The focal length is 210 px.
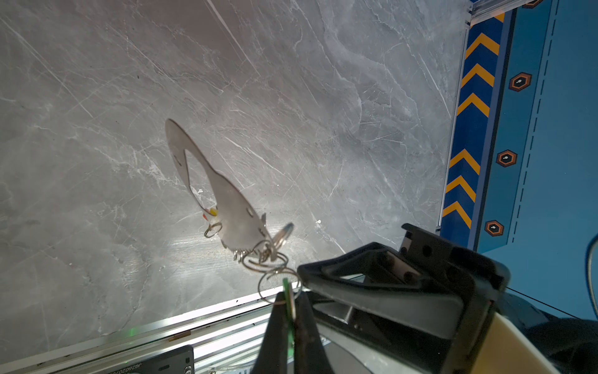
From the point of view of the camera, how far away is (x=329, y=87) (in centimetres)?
42.3

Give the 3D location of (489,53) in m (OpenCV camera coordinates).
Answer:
(0.601, -0.369, 0.637)

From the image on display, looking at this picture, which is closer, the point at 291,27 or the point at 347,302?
the point at 347,302

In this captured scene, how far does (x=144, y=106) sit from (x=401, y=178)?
1.897ft

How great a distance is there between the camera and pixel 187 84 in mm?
311

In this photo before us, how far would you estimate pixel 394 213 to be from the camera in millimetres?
574

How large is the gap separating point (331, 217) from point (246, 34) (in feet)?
1.19

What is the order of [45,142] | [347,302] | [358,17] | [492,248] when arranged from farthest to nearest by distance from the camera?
1. [492,248]
2. [358,17]
3. [45,142]
4. [347,302]

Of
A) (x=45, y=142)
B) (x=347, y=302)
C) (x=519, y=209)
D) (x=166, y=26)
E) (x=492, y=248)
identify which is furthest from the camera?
(x=492, y=248)

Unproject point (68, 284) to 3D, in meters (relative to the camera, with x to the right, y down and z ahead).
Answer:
(-0.300, 0.127, 0.282)

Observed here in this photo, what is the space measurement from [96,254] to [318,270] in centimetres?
33.5

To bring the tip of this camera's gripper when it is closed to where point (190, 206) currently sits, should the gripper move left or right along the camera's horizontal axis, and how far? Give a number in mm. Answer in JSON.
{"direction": "left", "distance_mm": 162}

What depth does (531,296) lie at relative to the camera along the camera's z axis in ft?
1.88

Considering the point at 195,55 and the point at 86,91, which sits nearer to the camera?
the point at 86,91

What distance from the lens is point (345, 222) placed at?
497 millimetres

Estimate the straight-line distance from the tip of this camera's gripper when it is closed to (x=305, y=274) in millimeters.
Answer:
21

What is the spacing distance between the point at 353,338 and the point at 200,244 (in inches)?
12.09

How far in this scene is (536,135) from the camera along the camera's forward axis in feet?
1.83

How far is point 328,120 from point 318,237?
0.24m

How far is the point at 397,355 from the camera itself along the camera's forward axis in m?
0.11

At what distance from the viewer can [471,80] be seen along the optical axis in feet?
2.22

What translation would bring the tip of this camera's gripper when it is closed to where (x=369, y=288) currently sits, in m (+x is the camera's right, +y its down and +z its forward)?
(0.041, 0.001, 0.016)

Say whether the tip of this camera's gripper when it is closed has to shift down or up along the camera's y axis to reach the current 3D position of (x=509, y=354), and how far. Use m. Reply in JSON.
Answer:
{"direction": "down", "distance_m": 0.027}

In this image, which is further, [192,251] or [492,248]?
[492,248]

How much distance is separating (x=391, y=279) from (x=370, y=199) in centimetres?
41.2

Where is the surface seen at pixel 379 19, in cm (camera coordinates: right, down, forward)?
(19.1, -33.4, 45.7)

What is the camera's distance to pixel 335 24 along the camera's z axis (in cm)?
40.9
